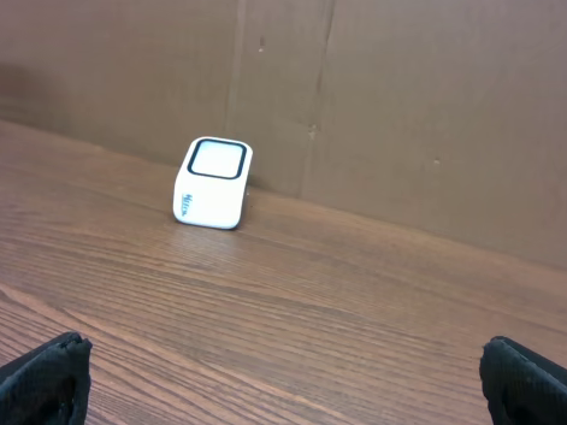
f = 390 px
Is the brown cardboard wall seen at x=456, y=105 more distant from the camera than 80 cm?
No
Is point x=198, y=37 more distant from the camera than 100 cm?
No
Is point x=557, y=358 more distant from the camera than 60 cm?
No
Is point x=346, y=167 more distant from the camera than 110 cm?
No
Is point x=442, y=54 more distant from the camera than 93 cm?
No
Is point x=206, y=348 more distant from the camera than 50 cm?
No
